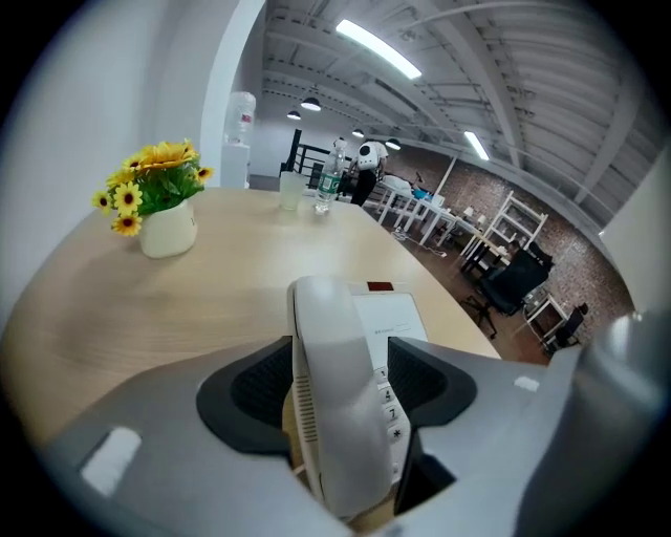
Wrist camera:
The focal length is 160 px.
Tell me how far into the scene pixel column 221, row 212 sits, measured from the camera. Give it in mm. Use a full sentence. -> Looking through the camera, pixel column 221, row 212 is about 332 millimeters away.
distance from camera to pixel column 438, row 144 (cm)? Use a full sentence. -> From where the picture was taken, pixel column 438, row 144 is about 367.7 centimeters away.
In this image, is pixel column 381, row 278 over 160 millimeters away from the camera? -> Yep.
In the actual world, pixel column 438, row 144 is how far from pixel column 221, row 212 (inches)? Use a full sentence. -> The vector from pixel column 438, row 144 to pixel column 221, row 212 has a length of 234.8 inches.
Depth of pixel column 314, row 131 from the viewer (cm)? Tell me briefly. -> The depth of pixel column 314, row 131 is 413.7 centimeters.
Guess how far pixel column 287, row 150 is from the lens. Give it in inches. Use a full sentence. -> The camera is separated from pixel column 287, row 150 by 166.0 inches.
